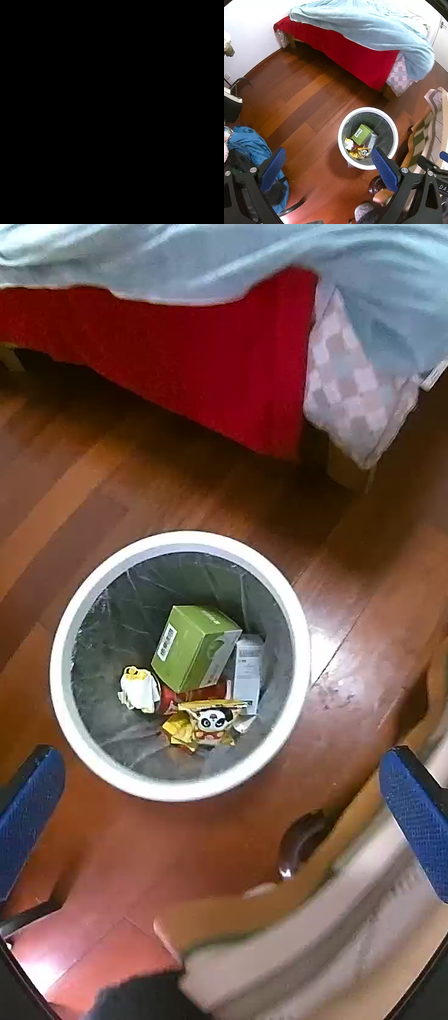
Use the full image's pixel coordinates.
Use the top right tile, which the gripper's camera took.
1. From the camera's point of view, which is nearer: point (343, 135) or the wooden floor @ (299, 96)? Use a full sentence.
Of point (343, 135) and the wooden floor @ (299, 96), the camera is closer to point (343, 135).
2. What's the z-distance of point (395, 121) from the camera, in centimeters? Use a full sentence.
Looking through the camera, point (395, 121) is about 70.0 centimeters away.
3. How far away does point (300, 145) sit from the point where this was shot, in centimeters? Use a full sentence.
Measured from the camera, point (300, 145) is 62.9 centimeters away.
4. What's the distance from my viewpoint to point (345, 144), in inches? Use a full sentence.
Along the camera's viewing axis, point (345, 144) is 18.8 inches out.
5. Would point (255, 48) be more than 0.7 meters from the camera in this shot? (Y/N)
Y
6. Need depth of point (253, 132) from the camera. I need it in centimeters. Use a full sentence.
From the viewpoint of this photo, point (253, 132) is 54.1 centimeters away.
